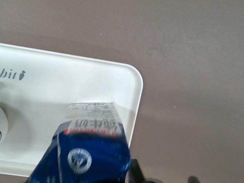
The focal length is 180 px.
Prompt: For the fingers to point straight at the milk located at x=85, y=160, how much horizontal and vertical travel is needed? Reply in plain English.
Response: Aiming the tool tip at the milk located at x=85, y=160 without moving forward requires 0.0 cm left and 2.1 cm up.

